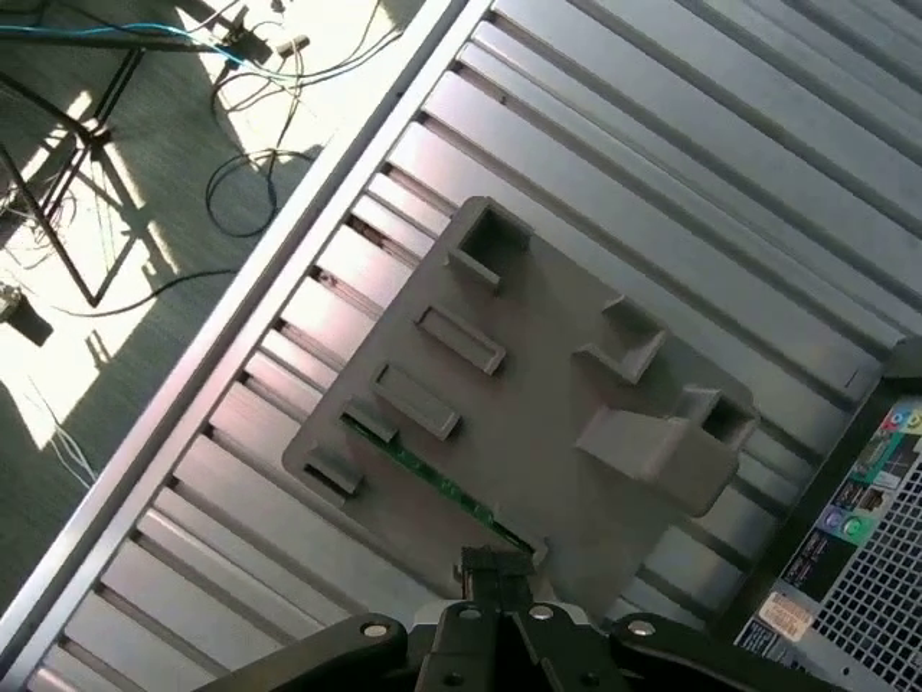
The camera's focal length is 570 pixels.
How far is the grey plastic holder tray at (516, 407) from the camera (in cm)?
34.9
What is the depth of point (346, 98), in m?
1.208
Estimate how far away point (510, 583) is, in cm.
14.0
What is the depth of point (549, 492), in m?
0.347
